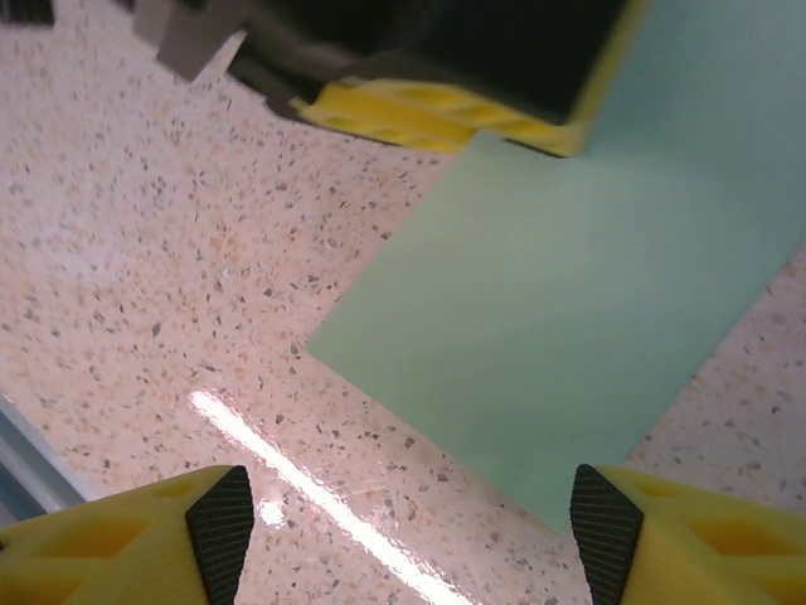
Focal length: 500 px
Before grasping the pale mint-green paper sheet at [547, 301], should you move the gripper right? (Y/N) Y.
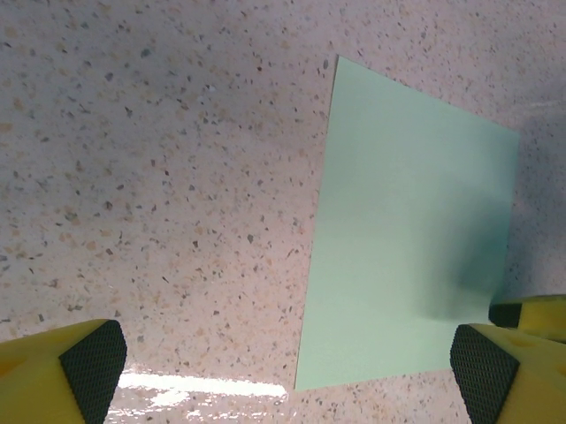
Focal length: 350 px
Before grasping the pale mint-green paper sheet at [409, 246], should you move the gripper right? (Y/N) Y.
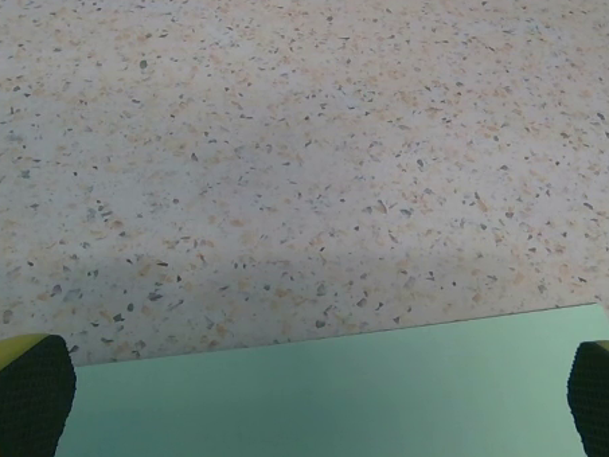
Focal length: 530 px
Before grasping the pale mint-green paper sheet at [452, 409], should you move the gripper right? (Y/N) Y.
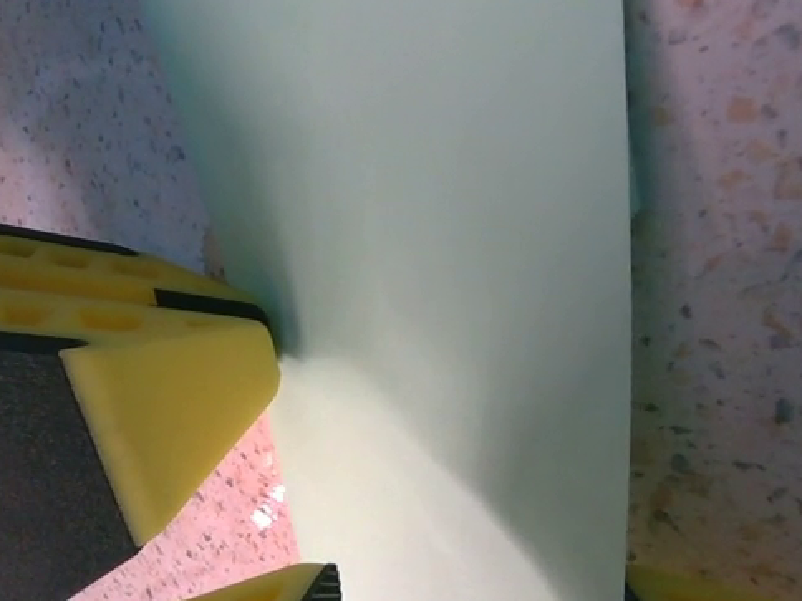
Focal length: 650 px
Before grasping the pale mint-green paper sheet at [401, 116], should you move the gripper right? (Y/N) N.
